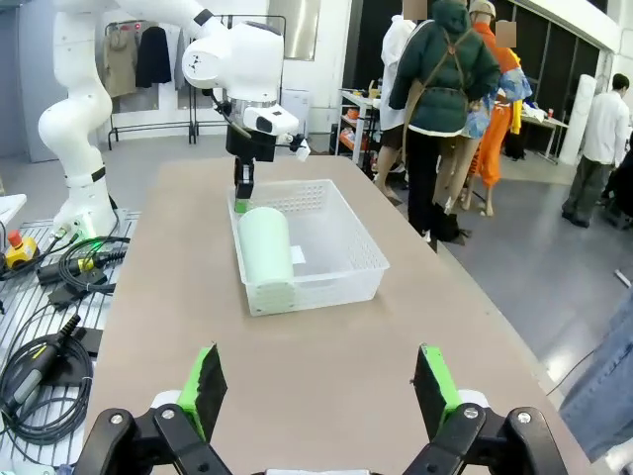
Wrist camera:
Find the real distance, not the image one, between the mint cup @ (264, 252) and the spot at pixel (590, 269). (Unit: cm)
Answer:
286.1 cm
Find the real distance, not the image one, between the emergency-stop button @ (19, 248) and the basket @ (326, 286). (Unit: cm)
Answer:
79.9 cm
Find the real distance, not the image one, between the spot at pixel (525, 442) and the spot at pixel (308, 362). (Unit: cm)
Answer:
39.1 cm
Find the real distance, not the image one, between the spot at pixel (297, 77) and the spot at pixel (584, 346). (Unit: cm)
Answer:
374.7 cm
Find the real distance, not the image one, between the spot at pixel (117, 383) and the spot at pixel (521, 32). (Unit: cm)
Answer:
552.9 cm
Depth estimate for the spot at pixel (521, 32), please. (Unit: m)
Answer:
3.730 m
